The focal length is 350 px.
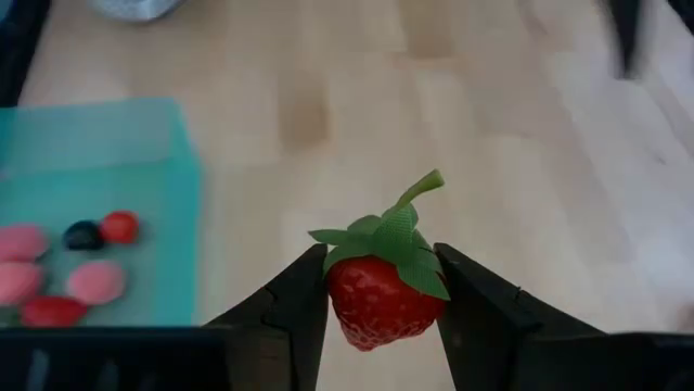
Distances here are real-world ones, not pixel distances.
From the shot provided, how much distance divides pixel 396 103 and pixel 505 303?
0.972 ft

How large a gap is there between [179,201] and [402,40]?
0.911ft

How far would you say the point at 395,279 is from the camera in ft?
0.277

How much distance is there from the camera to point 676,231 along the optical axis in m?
0.291

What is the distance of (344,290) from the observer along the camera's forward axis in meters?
0.087

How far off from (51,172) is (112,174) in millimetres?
51

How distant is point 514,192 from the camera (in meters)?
0.302

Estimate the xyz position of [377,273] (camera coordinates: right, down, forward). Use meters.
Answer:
(0.007, 0.018, 0.085)

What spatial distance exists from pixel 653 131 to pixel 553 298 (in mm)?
209

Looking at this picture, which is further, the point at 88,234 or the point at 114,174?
the point at 114,174

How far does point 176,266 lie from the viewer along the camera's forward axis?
0.265 meters

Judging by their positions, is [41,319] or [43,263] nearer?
[41,319]

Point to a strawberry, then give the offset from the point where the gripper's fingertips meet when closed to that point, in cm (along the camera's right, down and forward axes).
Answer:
(382, 295), offset (-0.3, 0.4, -2.6)

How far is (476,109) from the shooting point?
1.116 ft

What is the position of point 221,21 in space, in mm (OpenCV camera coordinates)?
(-141, -196, 384)

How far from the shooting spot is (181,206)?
287 mm

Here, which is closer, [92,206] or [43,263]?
[43,263]

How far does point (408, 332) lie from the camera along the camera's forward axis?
0.086 metres
